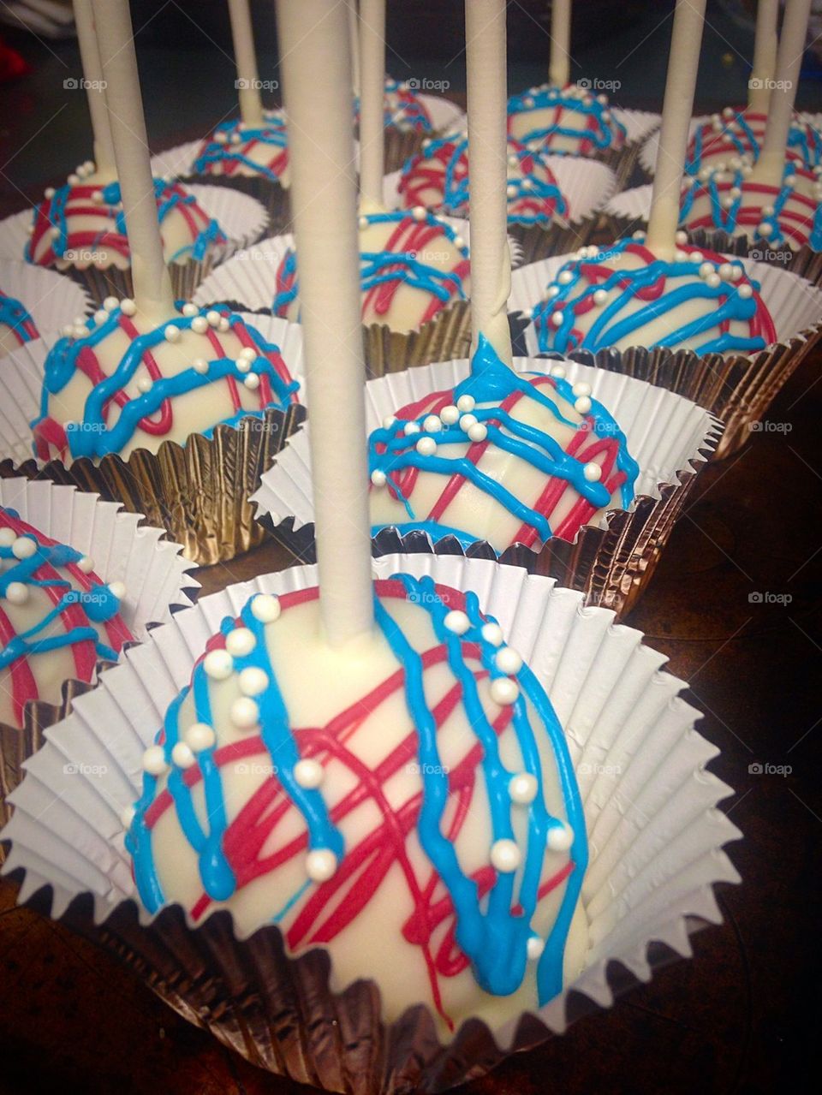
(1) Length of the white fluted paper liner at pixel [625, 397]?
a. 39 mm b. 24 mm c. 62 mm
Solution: c.
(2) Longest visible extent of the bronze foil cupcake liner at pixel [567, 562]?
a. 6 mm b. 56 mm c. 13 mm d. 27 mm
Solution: b.
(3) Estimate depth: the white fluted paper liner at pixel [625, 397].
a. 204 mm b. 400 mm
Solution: a.
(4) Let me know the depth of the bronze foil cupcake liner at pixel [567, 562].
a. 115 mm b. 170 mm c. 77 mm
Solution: b.
